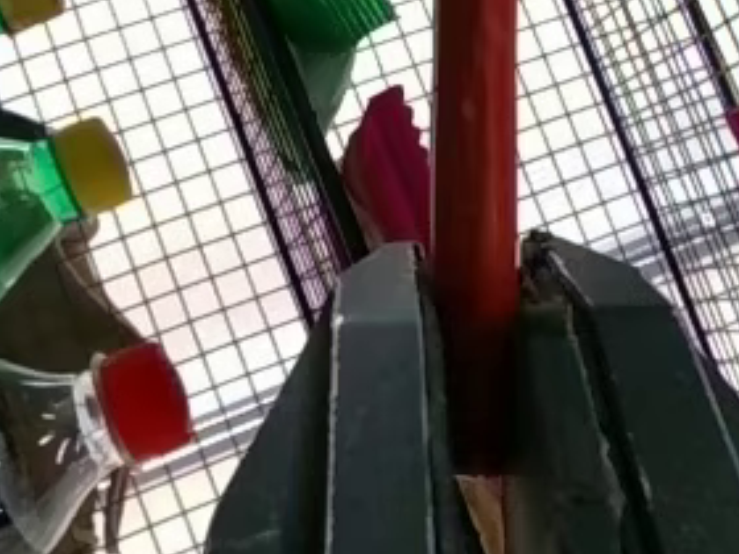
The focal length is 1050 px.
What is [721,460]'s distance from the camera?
0.068m

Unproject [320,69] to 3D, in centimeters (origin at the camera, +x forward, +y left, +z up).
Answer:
(19.4, 0.9, 3.9)

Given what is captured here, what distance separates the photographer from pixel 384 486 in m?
0.066

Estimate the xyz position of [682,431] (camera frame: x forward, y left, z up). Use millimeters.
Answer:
(70, -21, -10)

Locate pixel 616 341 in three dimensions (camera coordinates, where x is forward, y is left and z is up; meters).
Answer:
(0.078, -0.018, -0.005)

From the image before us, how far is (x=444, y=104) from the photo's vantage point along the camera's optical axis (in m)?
0.082

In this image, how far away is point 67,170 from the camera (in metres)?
0.312

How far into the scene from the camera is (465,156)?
0.082 meters

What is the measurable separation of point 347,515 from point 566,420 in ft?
0.059

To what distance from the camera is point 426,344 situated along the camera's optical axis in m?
0.079

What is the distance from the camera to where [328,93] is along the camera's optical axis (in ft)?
0.643

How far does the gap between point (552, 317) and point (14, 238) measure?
0.825 feet

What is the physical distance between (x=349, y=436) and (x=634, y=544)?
19mm

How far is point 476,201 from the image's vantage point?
0.082m

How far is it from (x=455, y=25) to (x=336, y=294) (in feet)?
0.079

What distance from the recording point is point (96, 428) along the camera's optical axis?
0.873 ft
